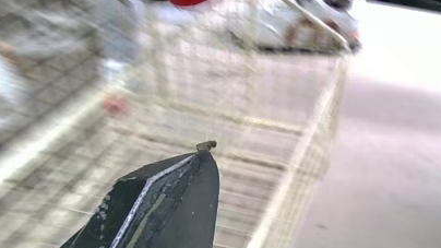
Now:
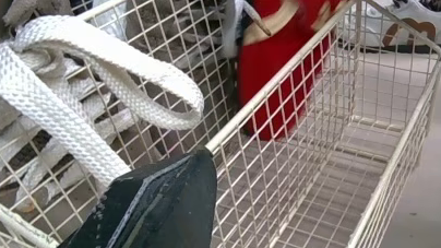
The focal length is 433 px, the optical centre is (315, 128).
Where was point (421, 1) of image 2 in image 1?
[324, 0]
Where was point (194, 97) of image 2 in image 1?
out of view
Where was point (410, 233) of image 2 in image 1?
out of view
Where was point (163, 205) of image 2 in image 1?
on the gripper
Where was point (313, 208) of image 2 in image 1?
hidden
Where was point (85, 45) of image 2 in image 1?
out of view
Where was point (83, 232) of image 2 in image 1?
on the gripper
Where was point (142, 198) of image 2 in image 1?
on the gripper
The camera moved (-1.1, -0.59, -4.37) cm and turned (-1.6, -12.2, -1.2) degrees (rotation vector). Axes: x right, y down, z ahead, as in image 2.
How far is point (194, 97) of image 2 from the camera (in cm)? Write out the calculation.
Match in image 1: out of view, so can't triangulate
Depth ≈ 17.8 cm
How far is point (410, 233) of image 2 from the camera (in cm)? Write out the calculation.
Match in image 1: out of view, so can't triangulate
Depth ≈ 31.2 cm
